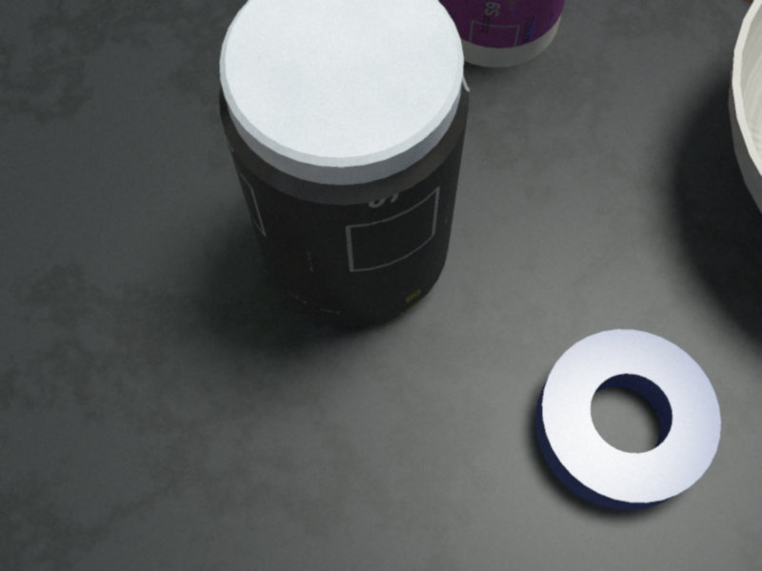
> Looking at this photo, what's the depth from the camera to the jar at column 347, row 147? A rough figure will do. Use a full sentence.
From where the picture was taken, the jar at column 347, row 147 is about 11 inches away.
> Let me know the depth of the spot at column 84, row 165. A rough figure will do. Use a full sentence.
By my estimate, the spot at column 84, row 165 is 17 inches from the camera.
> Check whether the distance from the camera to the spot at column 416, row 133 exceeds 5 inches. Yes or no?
yes
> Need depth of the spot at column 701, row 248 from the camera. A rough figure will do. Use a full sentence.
The spot at column 701, row 248 sits 16 inches from the camera.
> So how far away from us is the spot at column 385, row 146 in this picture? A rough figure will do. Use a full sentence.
The distance from the camera to the spot at column 385, row 146 is 11 inches.
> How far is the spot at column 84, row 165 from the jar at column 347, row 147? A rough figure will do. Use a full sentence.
The spot at column 84, row 165 and the jar at column 347, row 147 are 8 inches apart.
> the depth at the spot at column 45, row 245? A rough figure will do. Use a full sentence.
From where the picture was taken, the spot at column 45, row 245 is about 16 inches away.
